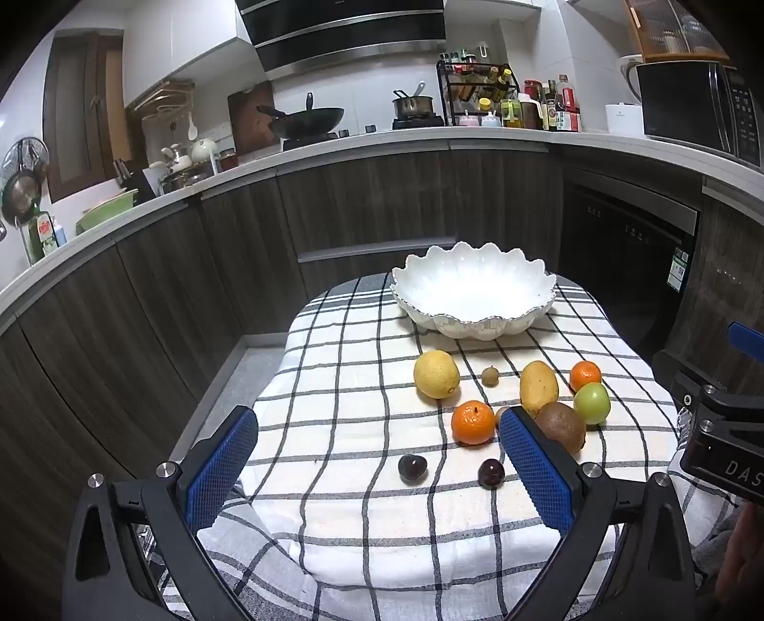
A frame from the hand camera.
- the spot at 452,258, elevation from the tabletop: 5.2 centimeters
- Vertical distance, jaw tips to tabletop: 17.4 centimeters
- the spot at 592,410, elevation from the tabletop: 3.1 centimeters
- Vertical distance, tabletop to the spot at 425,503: 0.0 centimeters
